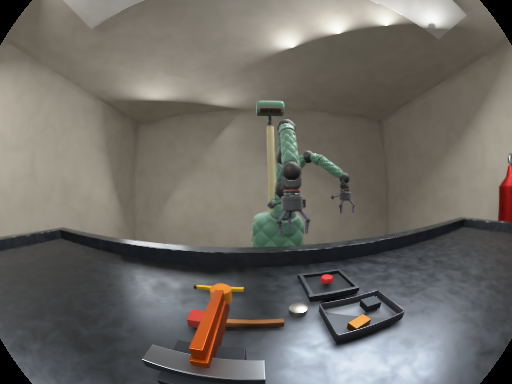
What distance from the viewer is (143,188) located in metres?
3.447

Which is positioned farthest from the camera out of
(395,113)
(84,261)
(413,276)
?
(395,113)

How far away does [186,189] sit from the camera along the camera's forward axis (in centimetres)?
344.4

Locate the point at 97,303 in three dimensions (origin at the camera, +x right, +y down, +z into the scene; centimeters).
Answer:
(-52.4, 36.9, 33.4)

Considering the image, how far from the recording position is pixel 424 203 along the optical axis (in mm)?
2255

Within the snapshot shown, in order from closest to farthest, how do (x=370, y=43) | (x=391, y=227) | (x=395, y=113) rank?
(x=370, y=43)
(x=395, y=113)
(x=391, y=227)

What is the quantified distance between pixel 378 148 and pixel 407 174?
1.012 m

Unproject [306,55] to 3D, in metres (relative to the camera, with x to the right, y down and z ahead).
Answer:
(0.658, -1.779, 1.775)

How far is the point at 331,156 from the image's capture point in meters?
3.450

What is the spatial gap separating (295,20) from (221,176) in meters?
2.901

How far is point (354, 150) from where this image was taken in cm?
345.2

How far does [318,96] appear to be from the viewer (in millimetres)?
2829

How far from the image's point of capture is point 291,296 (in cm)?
53.2

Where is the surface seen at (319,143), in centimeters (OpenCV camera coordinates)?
(132.4, -101.2, 345.5)

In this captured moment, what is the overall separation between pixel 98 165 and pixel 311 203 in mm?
4193

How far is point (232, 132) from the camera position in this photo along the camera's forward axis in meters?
3.462

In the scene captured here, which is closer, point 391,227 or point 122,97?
point 122,97

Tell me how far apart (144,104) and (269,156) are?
3.082 m

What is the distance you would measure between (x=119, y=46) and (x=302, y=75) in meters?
2.585

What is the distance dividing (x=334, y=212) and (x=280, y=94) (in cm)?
254.9

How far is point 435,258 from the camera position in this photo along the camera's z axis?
535 mm

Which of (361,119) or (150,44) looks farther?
(361,119)

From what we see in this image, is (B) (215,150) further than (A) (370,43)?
Yes
